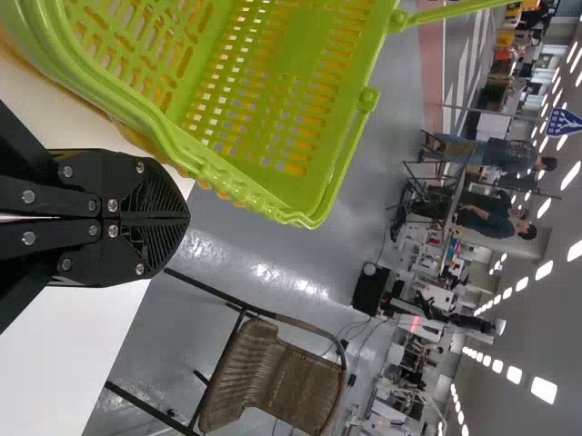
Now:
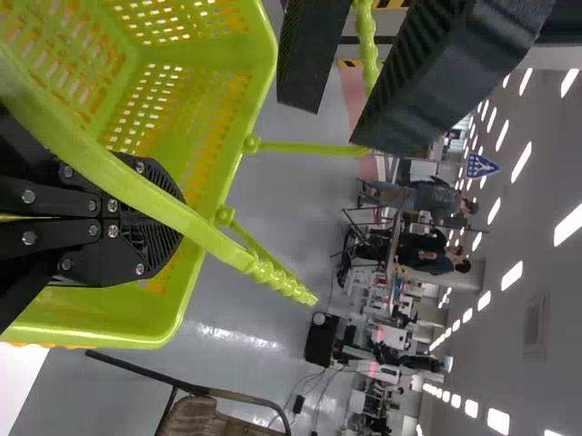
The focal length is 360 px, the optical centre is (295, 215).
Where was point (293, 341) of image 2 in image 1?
[342, 288]
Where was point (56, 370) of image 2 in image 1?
hidden
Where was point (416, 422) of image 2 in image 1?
[450, 382]
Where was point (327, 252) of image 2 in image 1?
[384, 205]
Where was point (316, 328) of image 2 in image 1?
[366, 278]
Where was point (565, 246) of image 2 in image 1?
out of view
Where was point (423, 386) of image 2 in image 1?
[462, 349]
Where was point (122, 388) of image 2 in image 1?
[192, 308]
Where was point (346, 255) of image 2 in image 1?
[401, 209]
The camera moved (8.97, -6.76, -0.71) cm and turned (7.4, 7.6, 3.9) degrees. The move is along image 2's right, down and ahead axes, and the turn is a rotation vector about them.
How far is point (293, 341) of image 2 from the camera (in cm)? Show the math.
Match in image 1: (342, 288)
Lens distortion: small
With the camera's turn undone = (342, 288) rotated by (-7.4, -7.6, -3.9) degrees = (301, 335)
Parallax in x = 301 - 293 = 8 px, too small to triangulate
Depth by eye ~ 371.5 cm
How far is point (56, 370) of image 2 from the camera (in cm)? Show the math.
Match in image 1: hidden, so can't triangulate
Depth by eye ~ 125.0 cm
